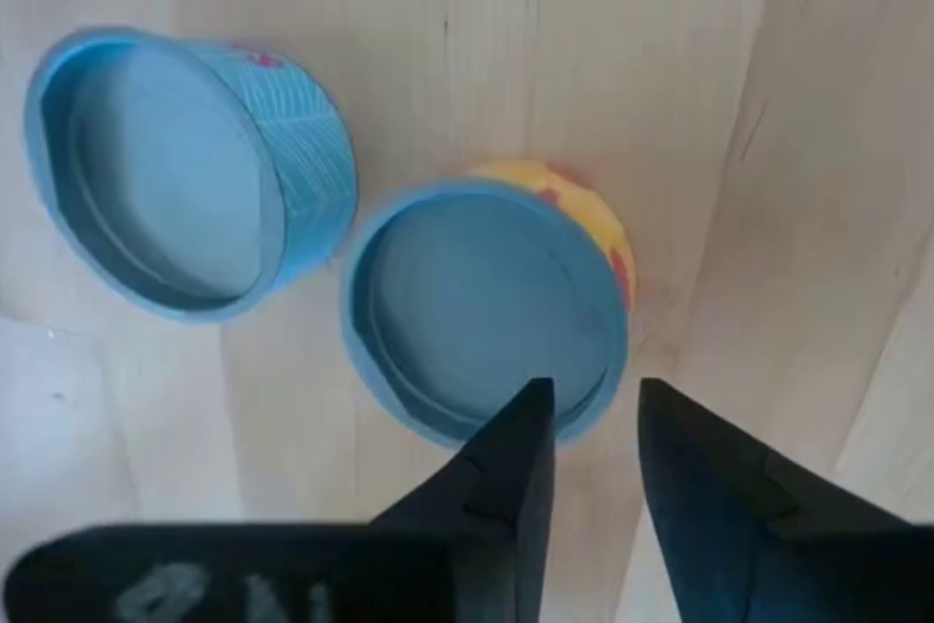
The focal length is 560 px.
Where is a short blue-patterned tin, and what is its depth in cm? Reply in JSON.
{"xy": [189, 137], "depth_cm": 12.7}
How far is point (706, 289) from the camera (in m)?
0.14
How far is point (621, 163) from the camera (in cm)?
13.2
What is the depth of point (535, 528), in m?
0.07
